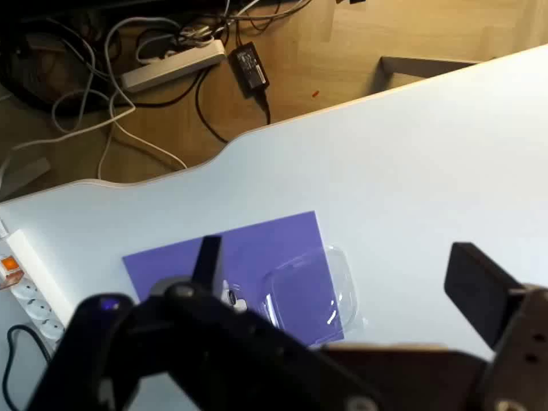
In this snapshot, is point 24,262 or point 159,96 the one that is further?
point 159,96

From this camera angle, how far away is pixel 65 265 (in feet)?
2.231

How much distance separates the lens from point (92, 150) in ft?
4.441

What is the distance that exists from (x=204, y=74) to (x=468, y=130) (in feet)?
2.892

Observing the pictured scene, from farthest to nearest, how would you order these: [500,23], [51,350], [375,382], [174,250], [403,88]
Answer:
1. [500,23]
2. [51,350]
3. [174,250]
4. [403,88]
5. [375,382]

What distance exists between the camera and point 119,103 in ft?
4.274

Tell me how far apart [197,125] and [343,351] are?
4.295 ft

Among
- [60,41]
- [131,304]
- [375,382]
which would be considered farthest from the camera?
[60,41]

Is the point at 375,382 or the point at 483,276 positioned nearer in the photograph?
the point at 375,382

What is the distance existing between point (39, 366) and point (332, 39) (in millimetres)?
1140

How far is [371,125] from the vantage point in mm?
630

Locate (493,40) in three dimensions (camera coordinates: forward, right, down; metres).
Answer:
(1.320, 0.674, -0.508)

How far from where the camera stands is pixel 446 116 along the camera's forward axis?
0.631 m

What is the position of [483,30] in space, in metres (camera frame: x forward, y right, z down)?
(1.308, 0.637, -0.535)

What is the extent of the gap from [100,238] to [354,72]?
960 mm

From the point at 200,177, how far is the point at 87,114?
0.853 m

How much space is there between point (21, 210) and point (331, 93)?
96.9cm

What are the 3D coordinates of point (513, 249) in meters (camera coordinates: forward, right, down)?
(0.712, 0.397, 0.073)

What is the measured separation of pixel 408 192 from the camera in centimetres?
66.8

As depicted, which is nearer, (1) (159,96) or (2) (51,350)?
(2) (51,350)

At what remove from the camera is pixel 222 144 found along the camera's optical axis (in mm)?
1374

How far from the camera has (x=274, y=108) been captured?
4.389ft

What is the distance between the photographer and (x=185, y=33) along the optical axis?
120.6 cm
